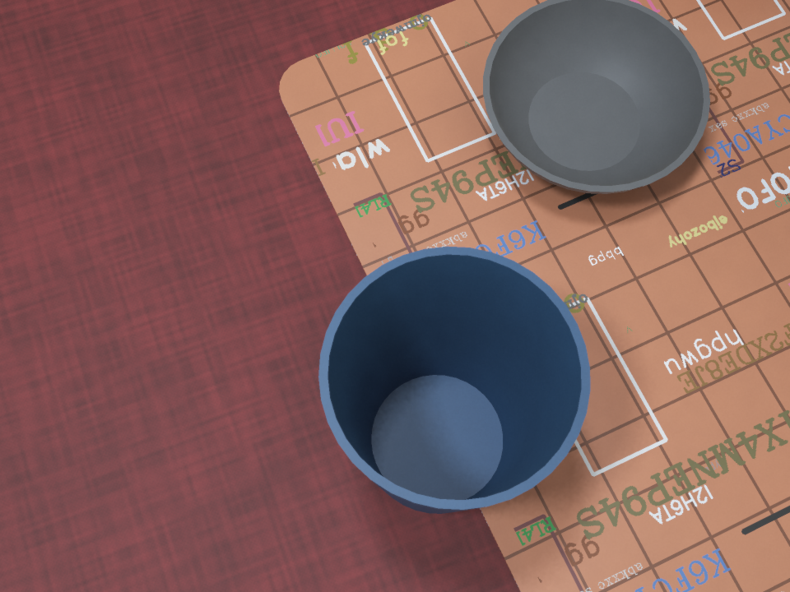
Question: For this image, determine the depth of the surface at <522, 130>. Measure in cm. A rough figure will do.
Answer: 48

Question: For this image, determine the depth of the cup located at <454, 379>. Measure in cm. A rough figure will do.
Answer: 44

Question: For this image, determine the depth of the bowl located at <596, 94>. Measure in cm. A rough figure will do.
Answer: 49

Question: For this image, determine the depth of the surface at <397, 330>. Measure in cm. A rough figure will do.
Answer: 39

